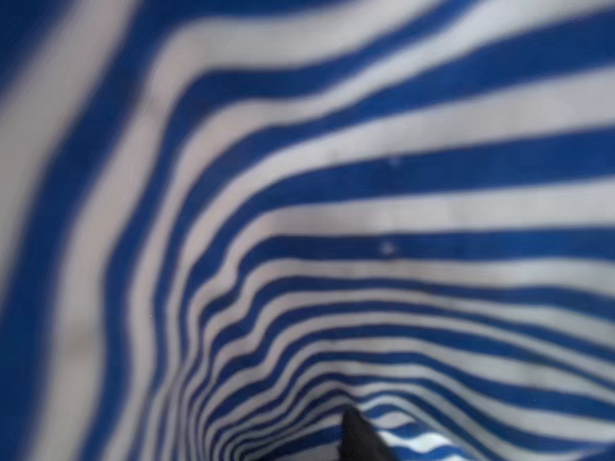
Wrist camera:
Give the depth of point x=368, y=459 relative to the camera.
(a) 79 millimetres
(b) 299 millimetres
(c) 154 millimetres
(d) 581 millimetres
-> a
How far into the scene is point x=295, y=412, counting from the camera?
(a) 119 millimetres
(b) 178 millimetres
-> a
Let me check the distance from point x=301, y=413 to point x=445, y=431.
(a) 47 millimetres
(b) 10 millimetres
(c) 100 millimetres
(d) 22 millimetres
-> a
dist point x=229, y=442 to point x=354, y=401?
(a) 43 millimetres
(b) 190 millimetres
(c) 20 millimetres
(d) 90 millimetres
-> a
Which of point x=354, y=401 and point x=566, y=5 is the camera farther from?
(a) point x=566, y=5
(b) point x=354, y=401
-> b
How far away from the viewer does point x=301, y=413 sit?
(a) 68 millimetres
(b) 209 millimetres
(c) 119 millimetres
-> c
